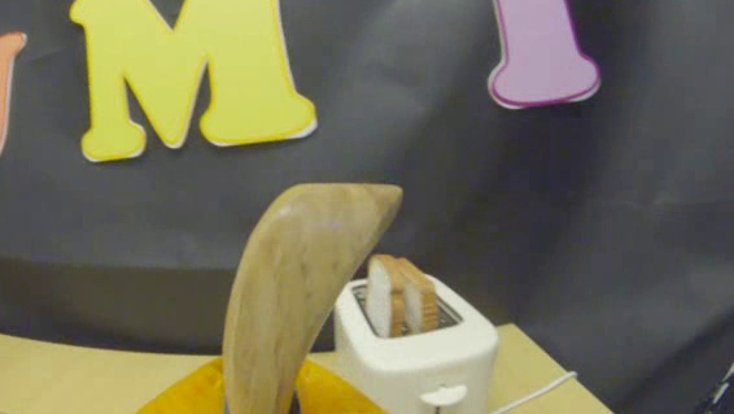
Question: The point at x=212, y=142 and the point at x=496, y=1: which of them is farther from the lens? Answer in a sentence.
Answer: As for the point at x=212, y=142 and the point at x=496, y=1, the farther away is the point at x=212, y=142.

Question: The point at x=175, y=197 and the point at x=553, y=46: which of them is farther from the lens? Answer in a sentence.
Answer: As for the point at x=175, y=197 and the point at x=553, y=46, the farther away is the point at x=175, y=197.

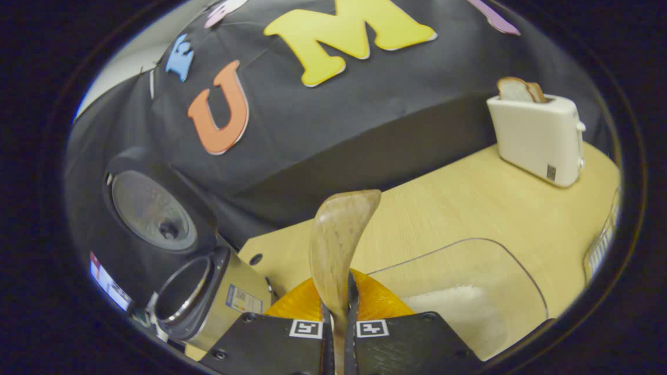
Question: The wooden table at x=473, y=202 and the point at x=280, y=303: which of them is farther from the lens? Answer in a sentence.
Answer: As for the wooden table at x=473, y=202 and the point at x=280, y=303, the farther away is the wooden table at x=473, y=202.

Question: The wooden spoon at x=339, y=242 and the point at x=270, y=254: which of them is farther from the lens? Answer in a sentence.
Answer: As for the wooden spoon at x=339, y=242 and the point at x=270, y=254, the farther away is the point at x=270, y=254.

